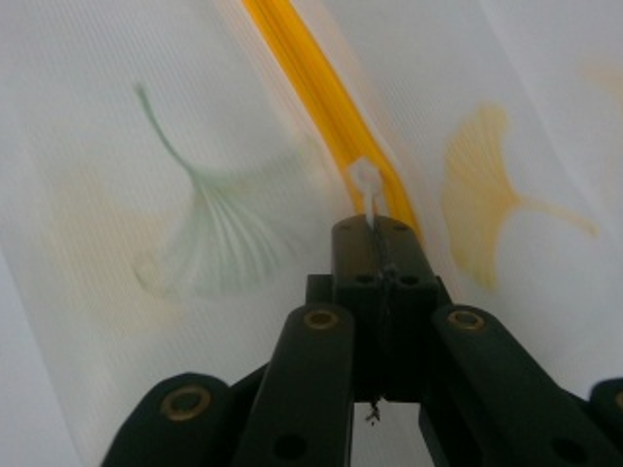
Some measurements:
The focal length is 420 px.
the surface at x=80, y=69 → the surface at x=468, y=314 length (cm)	14.9
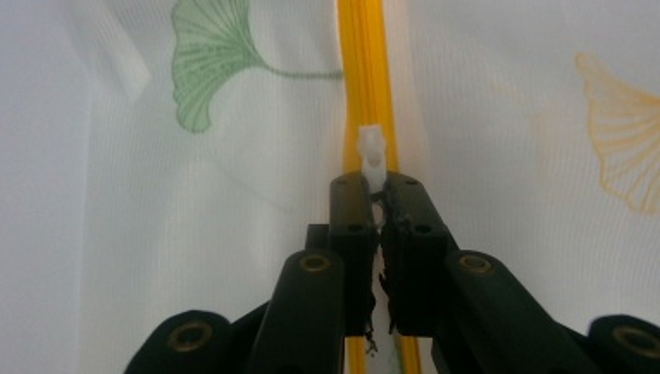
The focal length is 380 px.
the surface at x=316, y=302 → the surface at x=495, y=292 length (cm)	3.0
